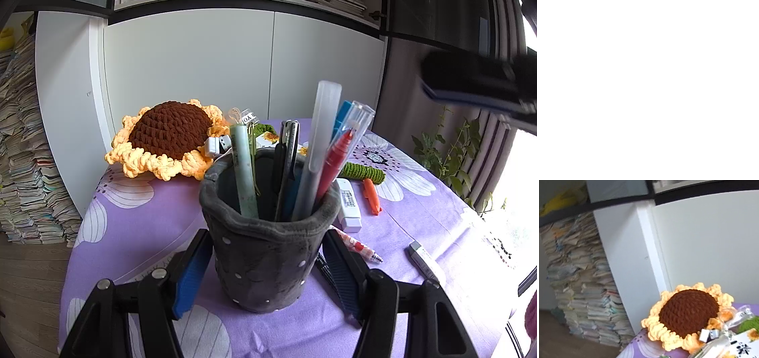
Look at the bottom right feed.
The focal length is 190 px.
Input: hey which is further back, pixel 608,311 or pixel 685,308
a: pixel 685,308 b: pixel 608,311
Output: b
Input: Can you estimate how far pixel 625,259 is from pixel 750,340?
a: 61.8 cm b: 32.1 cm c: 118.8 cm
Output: a
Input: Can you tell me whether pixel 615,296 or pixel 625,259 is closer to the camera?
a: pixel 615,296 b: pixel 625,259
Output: b
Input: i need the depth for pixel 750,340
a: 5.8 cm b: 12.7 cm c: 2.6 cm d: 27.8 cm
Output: d
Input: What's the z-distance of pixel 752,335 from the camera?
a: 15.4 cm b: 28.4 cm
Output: b
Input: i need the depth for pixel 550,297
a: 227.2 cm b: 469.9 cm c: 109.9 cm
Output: a
